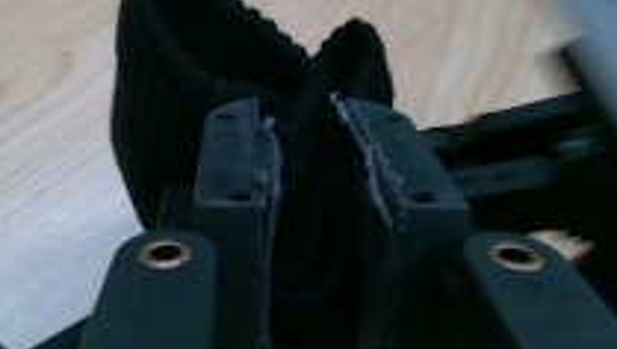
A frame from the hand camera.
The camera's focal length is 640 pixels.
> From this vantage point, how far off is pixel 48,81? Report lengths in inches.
Looks like 9.3 in.
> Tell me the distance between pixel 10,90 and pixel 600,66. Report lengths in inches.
About 7.6 in.
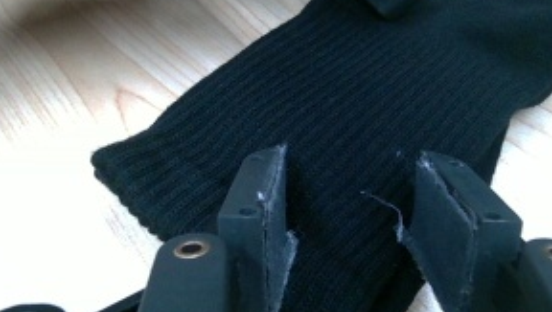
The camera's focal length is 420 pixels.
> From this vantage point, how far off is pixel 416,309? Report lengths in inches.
Looks like 3.5 in.
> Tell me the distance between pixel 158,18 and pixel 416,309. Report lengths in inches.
About 5.8 in.
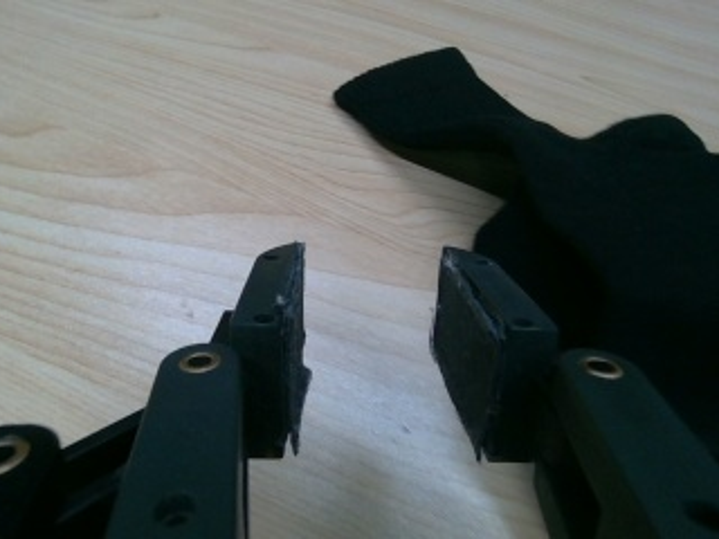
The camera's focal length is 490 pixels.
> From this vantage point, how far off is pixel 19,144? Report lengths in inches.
Looks like 7.2 in.
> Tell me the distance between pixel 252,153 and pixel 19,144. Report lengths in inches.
About 3.6 in.
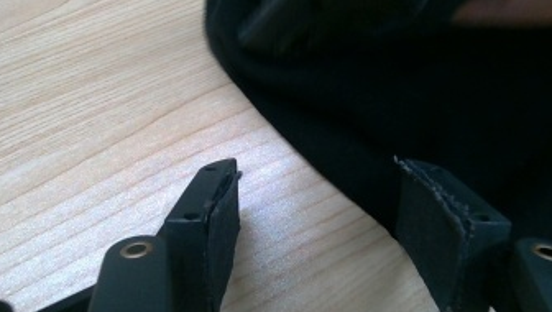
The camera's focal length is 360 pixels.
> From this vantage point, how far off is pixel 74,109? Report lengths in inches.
Looks like 5.3 in.
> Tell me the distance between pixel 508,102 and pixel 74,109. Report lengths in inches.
About 6.1 in.
